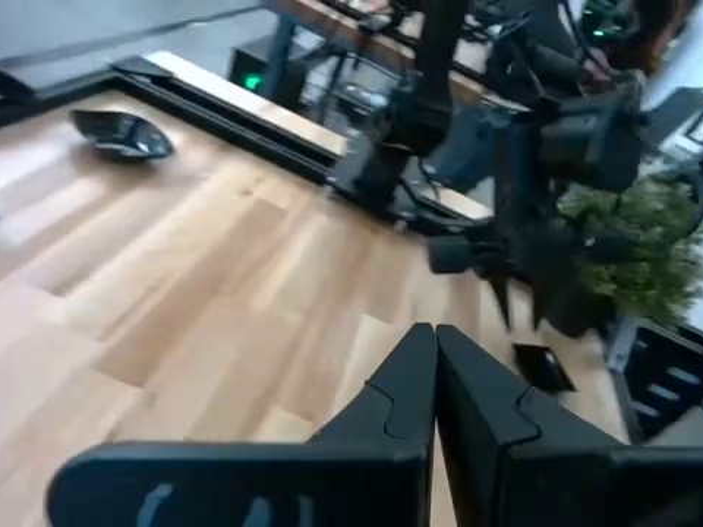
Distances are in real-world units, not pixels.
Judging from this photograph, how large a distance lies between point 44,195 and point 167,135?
0.193 meters

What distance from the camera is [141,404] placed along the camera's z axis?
0.339 metres

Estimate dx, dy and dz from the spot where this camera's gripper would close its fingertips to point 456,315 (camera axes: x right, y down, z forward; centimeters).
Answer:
(10.1, 4.0, 43.3)

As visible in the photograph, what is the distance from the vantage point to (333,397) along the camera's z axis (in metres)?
0.397

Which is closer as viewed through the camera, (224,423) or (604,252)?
(224,423)

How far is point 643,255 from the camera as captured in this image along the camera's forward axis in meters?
0.468

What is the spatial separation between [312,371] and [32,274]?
0.756 ft

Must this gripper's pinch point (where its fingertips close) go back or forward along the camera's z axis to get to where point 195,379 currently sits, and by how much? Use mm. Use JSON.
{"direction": "forward", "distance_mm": 259}

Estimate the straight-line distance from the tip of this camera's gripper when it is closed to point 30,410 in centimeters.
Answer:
30.9

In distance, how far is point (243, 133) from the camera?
0.659 metres

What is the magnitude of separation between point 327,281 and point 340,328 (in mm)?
65

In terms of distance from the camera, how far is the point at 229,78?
2115 millimetres

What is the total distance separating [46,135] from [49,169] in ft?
0.207

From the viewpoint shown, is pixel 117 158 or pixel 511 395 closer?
pixel 511 395

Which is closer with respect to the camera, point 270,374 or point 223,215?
point 270,374

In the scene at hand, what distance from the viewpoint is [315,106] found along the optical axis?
2612 millimetres

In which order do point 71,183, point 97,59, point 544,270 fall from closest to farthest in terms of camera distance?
point 544,270 < point 71,183 < point 97,59

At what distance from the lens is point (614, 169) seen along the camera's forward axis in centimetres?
35.5

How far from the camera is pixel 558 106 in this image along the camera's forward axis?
385 millimetres

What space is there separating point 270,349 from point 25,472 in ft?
0.587

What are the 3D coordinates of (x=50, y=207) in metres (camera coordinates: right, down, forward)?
(-0.269, -0.051, 0.452)

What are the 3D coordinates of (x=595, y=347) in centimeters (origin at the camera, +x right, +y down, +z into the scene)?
(32.1, 11.1, 59.4)

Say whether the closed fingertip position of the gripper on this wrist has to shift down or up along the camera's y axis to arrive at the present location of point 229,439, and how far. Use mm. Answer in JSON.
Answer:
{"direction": "down", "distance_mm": 104}

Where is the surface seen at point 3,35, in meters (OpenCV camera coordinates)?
(-1.655, -1.090, 2.435)

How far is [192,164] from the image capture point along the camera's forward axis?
1.927 feet

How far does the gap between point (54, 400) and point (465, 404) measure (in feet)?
1.084

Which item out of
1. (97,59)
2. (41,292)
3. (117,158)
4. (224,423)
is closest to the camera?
(224,423)
